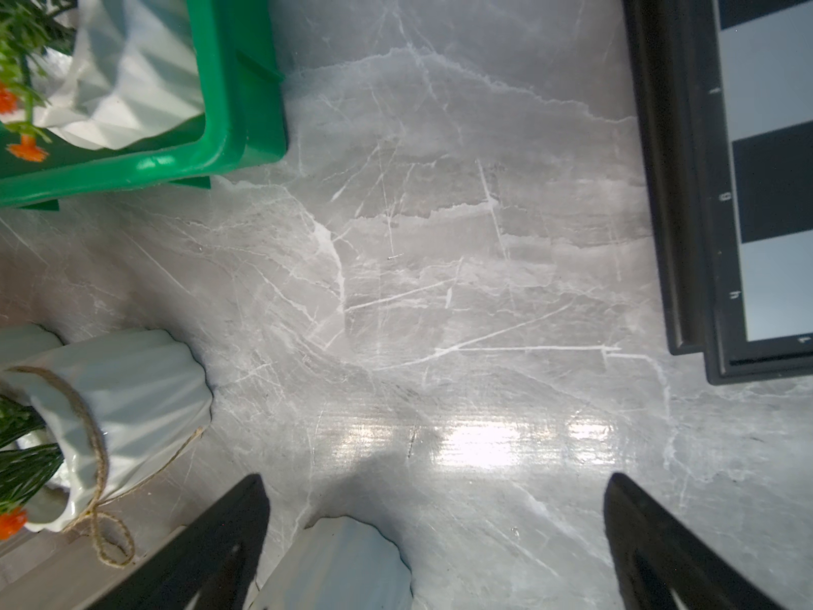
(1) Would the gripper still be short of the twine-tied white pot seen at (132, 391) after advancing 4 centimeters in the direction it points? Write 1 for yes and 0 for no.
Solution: 1
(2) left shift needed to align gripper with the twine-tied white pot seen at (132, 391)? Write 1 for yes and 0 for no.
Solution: 1
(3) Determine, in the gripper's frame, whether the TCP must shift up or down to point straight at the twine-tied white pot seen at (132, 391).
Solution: down
